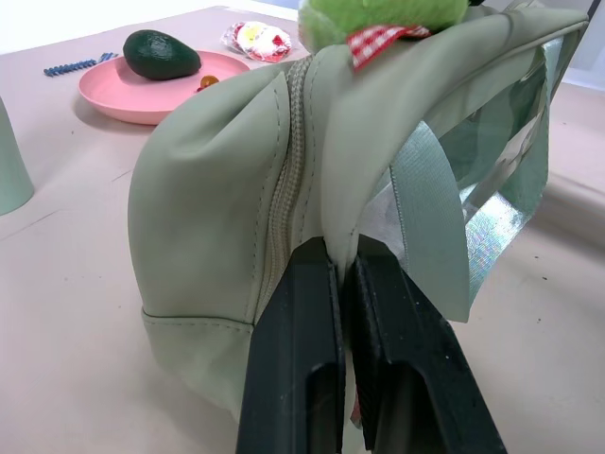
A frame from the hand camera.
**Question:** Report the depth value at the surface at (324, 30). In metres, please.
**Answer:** Roughly 0.105 m.

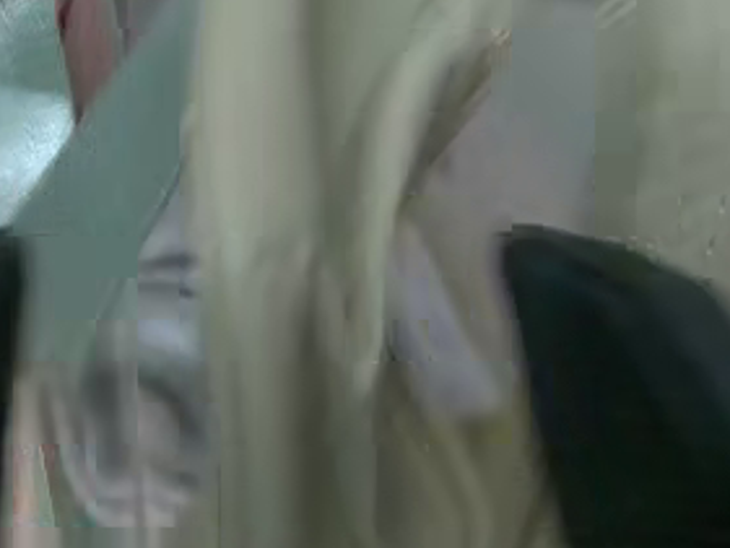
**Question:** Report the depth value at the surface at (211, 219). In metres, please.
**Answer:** Roughly 0.091 m.

